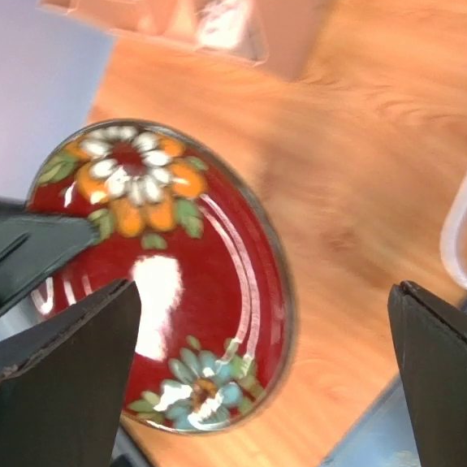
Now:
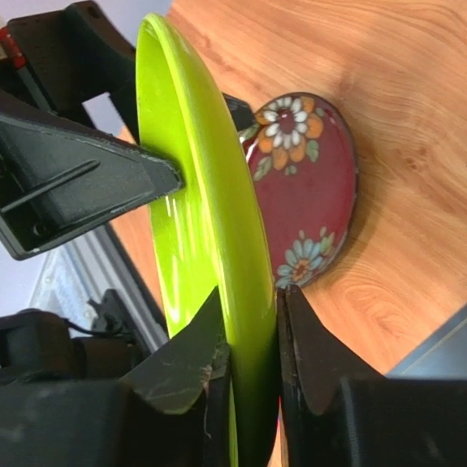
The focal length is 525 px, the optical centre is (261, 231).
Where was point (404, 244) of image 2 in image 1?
[342, 319]
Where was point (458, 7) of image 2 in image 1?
[363, 109]
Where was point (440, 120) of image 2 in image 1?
[360, 206]
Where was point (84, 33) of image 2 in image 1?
moved
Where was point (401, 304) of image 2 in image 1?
[345, 375]
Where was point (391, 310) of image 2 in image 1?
[337, 381]
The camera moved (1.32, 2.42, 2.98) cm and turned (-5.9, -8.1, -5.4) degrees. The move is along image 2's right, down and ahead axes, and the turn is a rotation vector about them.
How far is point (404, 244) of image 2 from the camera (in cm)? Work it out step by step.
In image 1: (342, 319)
Lens distortion: small
With the camera's turn undone = (342, 319) rotated by (5.9, 8.1, 5.4) degrees = (412, 277)
Disparity in y = 277 − 244 = 33 px
Pixels from centre = 277 − 231 = 46 px
Depth = (focal length × move down − pixels from centre × move ahead) ÷ disparity = (525 × 2.42 − 46 × 2.98) ÷ 33 = (1270.5 − 137.08) ÷ 33 = 1133.42 ÷ 33 = 34.3 cm
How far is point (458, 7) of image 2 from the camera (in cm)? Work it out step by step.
In image 1: (363, 109)
Lens distortion: small
With the camera's turn undone = (363, 109) rotated by (5.9, 8.1, 5.4) degrees = (462, 59)
Disparity in y = 59 − 7 = 52 px
Pixels from centre = 59 − 231 = -172 px
Depth = (focal length × move down − pixels from centre × move ahead) ÷ disparity = (525 × 2.42 − (-172) × 2.98) ÷ 52 = (1270.5 − (-512.56)) ÷ 52 = 1783.06 ÷ 52 = 34.3 cm
